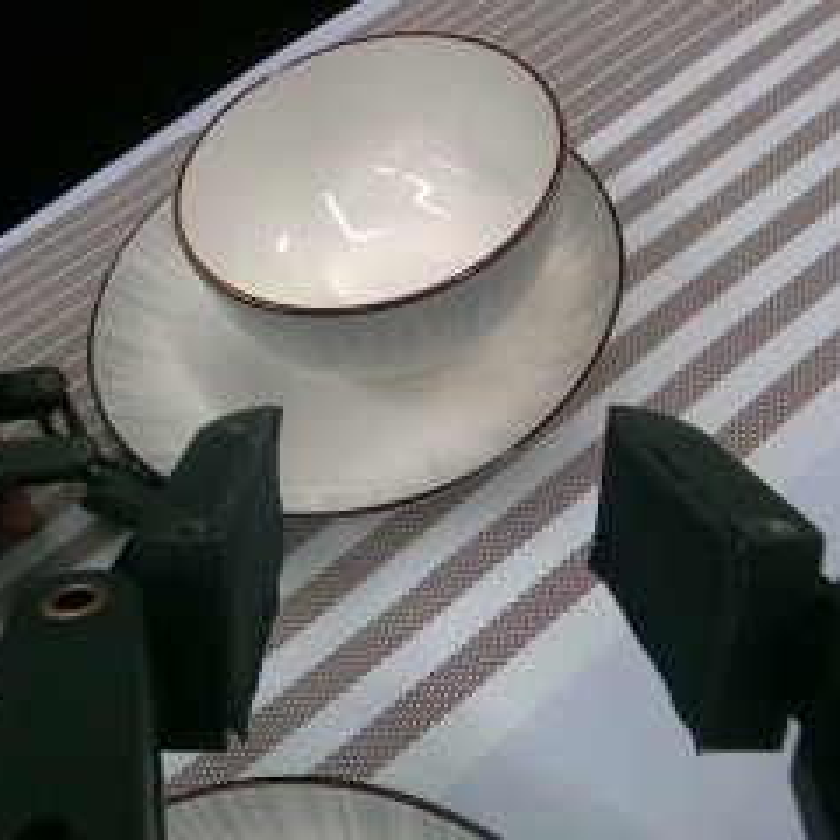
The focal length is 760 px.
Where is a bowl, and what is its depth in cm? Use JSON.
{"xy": [369, 183], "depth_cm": 26.5}
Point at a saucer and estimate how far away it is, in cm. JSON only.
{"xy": [383, 439], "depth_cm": 24.2}
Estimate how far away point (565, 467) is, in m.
0.232
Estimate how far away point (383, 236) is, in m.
0.259
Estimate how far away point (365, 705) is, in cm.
20.7
